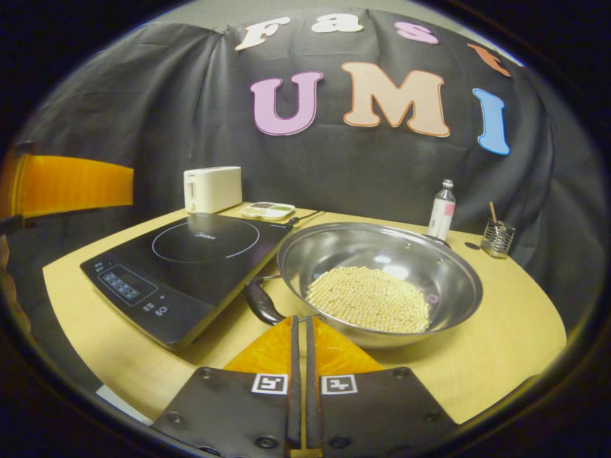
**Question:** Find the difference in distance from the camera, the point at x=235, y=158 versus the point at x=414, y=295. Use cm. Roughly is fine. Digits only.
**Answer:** 49

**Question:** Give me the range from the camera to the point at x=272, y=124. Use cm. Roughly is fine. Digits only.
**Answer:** 66

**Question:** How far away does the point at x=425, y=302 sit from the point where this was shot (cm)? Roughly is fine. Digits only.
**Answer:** 24

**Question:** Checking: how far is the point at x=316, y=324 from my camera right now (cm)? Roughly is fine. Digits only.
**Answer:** 12

